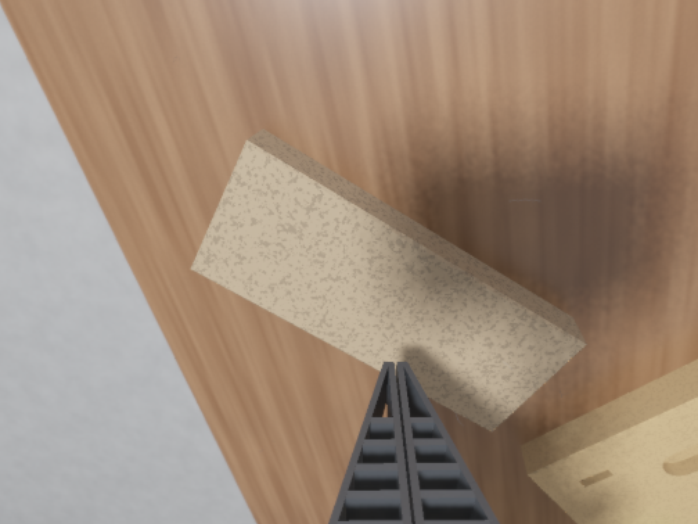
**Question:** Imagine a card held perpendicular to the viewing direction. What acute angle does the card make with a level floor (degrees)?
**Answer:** 26 deg.

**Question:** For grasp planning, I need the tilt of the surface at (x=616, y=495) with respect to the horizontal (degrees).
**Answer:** 0 deg.

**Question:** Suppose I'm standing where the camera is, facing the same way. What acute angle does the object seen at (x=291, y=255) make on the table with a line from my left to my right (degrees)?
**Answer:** 30 deg.

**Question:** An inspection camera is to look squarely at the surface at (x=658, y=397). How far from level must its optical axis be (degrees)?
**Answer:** 0 deg.

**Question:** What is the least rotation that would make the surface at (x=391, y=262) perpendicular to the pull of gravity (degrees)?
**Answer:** 0 deg.

